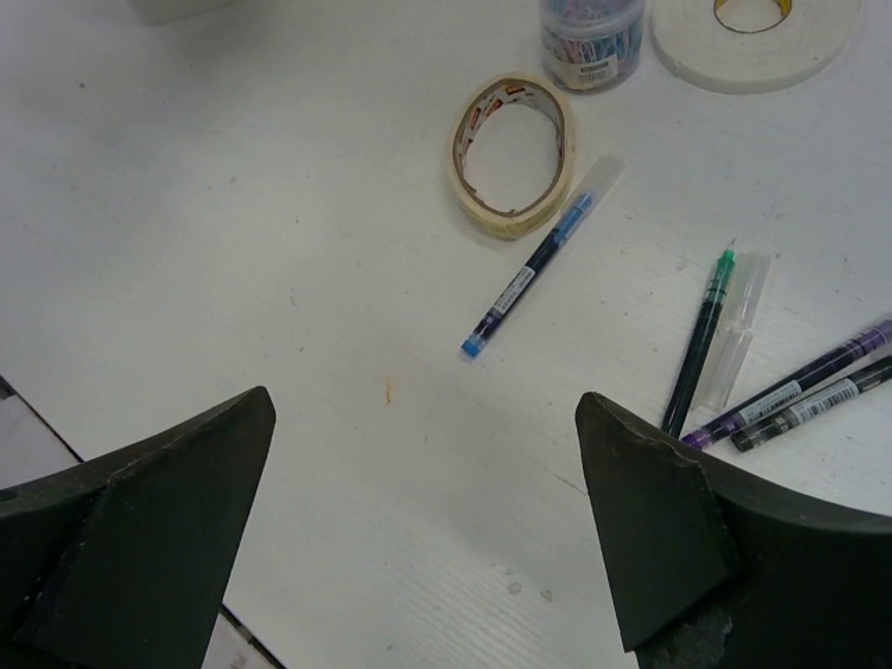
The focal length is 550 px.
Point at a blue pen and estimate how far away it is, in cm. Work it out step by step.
Position in the image: (608, 167)
Edges: (468, 354), (616, 157)
Span in pixels = √((616 − 468)² + (354 − 157)²) = 246 px
Physical span ≈ 14.5 cm
Depth = focal length × physical span ÷ span in pixels = 550 × 14.5 ÷ 246 = 32.4 cm
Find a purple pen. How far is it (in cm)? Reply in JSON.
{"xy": [816, 372], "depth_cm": 25.2}
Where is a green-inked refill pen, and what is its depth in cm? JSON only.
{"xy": [704, 331], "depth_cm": 27.0}
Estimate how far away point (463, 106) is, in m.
0.336
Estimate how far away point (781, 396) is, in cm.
25.1
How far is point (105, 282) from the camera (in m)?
0.382
